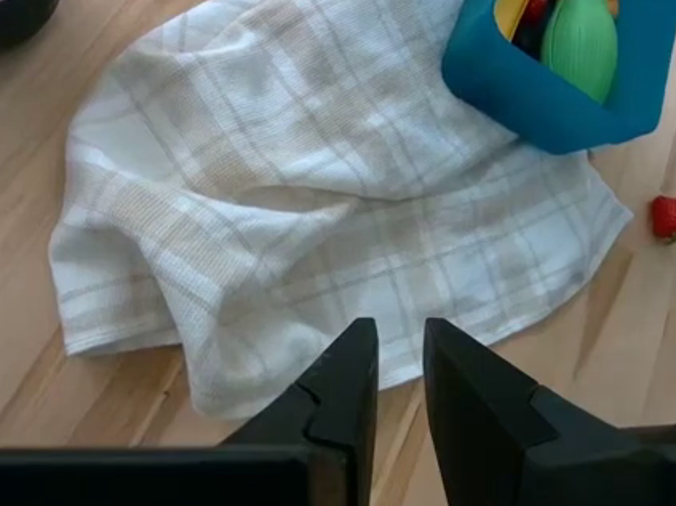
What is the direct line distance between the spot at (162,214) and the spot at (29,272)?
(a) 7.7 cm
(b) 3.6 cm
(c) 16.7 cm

(a) 7.7 cm

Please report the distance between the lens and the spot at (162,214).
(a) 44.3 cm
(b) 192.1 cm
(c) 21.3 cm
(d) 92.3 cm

(c) 21.3 cm

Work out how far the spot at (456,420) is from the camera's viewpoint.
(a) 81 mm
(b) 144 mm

(a) 81 mm

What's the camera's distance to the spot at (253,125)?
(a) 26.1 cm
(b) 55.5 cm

(a) 26.1 cm

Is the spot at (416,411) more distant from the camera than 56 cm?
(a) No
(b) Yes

(a) No

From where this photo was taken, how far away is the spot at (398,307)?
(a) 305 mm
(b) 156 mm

(a) 305 mm

